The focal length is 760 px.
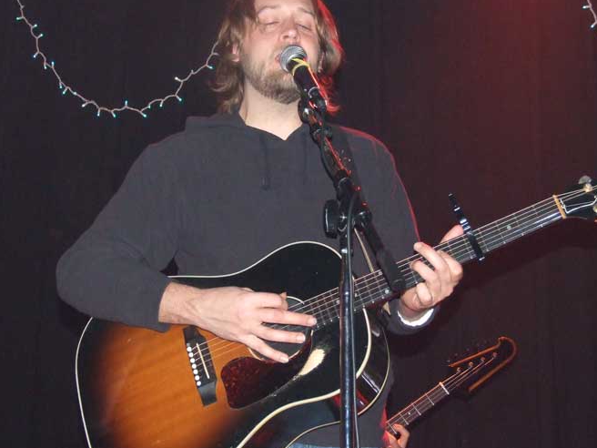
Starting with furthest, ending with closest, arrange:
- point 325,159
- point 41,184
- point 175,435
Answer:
point 41,184, point 175,435, point 325,159

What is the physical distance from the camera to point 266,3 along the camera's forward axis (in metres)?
2.80

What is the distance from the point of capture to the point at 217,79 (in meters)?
3.10

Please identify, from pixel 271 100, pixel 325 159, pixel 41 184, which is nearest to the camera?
pixel 325 159

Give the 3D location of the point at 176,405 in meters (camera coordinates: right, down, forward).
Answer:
(-0.36, 0.54, 2.27)

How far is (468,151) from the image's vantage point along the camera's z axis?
4.35m

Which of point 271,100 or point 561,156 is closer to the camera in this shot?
point 271,100

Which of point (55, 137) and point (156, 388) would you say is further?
point (55, 137)

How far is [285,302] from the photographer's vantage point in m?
2.18

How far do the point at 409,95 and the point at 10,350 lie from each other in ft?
8.59

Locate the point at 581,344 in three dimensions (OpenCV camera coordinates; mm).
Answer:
(1559, 665, 4178)

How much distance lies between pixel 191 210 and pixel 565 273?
2580 mm

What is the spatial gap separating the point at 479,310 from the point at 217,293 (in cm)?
244

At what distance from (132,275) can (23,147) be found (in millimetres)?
2287

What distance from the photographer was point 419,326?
7.71ft

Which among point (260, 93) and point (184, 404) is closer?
point (184, 404)

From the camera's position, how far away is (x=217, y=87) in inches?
121

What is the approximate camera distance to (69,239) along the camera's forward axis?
166 inches

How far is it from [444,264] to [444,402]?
2318mm

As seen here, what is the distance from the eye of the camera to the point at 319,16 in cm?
292

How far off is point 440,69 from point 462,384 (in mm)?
1791

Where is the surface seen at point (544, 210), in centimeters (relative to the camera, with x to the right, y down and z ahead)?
(73, -4, 224)

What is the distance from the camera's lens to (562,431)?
4.13m
